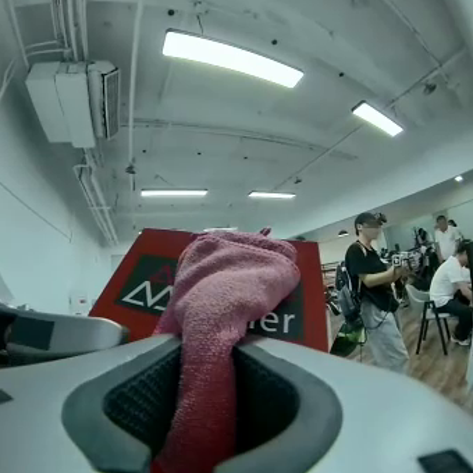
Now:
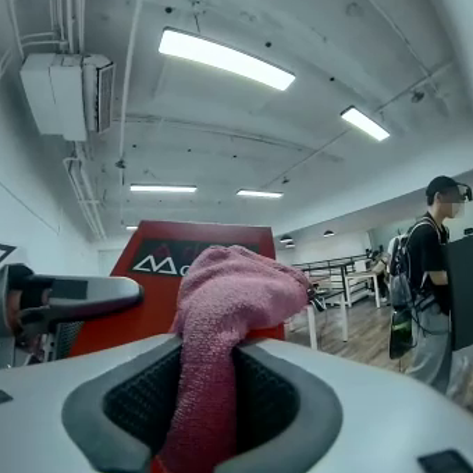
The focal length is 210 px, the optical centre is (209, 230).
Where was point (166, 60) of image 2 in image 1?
[171, 63]
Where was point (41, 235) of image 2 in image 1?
[53, 242]
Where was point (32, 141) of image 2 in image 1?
[41, 149]
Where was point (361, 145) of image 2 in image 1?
[373, 141]
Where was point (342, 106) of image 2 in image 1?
[353, 101]
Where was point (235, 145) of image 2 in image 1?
[245, 146]
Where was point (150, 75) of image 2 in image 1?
[156, 79]
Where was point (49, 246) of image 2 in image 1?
[61, 252]
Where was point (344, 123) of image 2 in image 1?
[356, 119]
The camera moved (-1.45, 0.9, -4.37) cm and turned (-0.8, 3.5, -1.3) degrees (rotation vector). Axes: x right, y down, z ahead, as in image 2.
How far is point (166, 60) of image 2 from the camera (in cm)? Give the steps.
Match in image 1: (171, 63)
Lens distortion: too large to triangulate
Estimated depth ≈ 179.7 cm
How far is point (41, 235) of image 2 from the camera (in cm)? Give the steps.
Match in image 1: (53, 242)
Lens distortion: too large to triangulate
Estimated depth ≈ 240.9 cm
